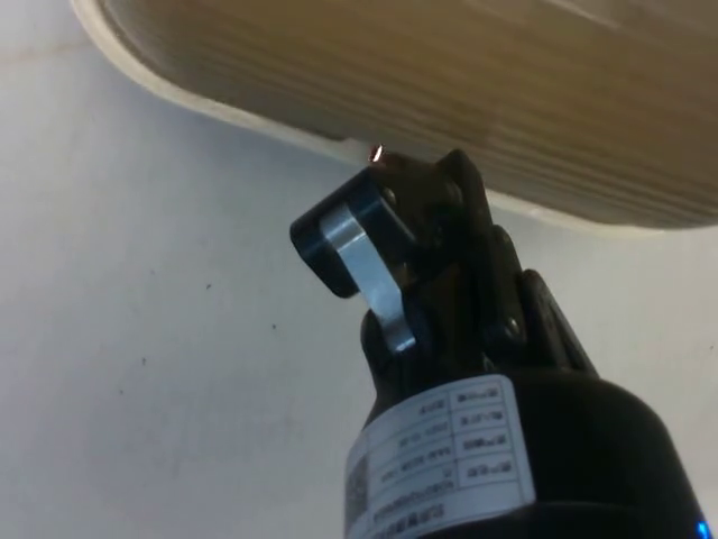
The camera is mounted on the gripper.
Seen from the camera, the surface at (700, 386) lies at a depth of 57 centimetres.
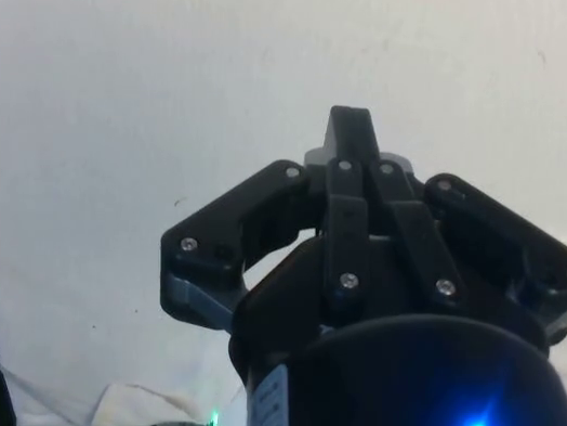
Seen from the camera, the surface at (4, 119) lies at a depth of 59 centimetres.
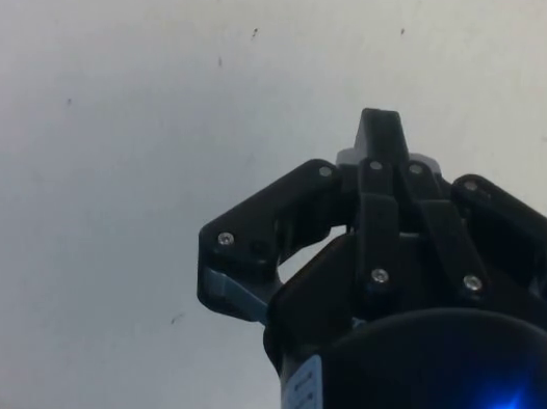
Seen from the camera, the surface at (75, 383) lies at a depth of 63 centimetres.
